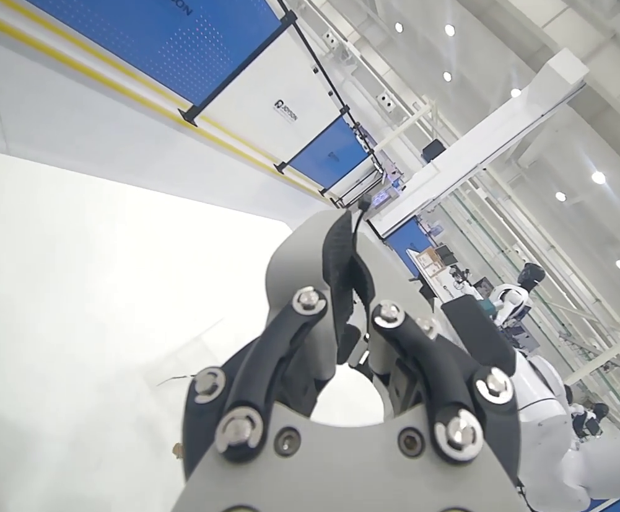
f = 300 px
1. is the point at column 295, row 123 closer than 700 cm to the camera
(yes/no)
Yes.
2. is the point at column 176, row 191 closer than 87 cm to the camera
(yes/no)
No.
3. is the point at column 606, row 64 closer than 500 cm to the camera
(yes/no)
Yes.
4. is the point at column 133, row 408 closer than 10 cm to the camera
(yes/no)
No.
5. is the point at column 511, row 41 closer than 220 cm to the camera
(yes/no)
No.
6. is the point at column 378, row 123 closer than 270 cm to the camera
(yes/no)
No.
